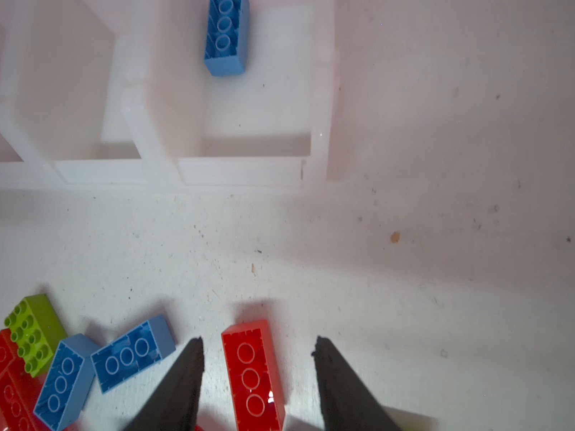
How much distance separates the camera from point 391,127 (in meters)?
0.198

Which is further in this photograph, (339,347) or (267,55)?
(267,55)

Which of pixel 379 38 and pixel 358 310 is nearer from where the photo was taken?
pixel 358 310

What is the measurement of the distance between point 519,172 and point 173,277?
27.0cm

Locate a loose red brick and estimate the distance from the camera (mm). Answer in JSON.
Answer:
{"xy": [252, 376], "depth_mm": 172}

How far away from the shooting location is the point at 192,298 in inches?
7.99

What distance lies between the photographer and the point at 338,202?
196 millimetres

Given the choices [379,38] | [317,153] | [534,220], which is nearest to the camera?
[317,153]

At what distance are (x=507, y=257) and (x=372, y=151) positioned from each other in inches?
4.27

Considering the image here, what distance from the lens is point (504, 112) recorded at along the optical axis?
0.190 metres

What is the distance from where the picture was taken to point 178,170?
0.550 feet

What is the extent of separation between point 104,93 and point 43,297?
20.9 cm

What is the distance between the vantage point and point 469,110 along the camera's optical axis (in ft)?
0.633

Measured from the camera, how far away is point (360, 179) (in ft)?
0.644

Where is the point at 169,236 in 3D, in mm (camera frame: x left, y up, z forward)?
(110, -19, 212)

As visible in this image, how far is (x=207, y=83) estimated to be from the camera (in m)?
0.212

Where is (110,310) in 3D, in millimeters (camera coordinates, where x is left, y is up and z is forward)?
(169, -86, 211)

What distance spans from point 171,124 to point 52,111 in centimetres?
12.1
